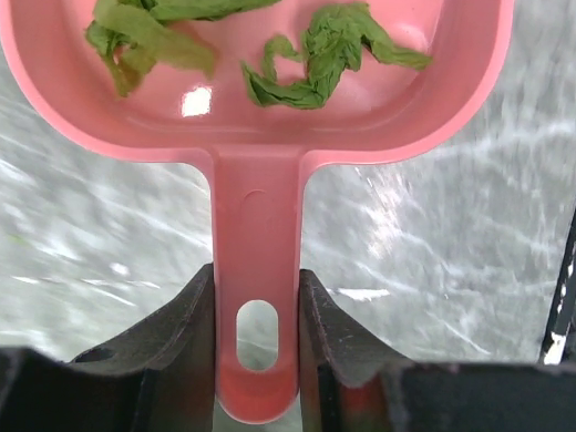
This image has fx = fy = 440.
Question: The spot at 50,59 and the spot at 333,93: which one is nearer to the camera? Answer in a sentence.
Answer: The spot at 50,59 is in front.

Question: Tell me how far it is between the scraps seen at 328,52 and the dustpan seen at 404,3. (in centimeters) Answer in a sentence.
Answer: I'd say 3.0 cm.

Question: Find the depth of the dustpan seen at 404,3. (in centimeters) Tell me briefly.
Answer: Close to 14.3 cm.

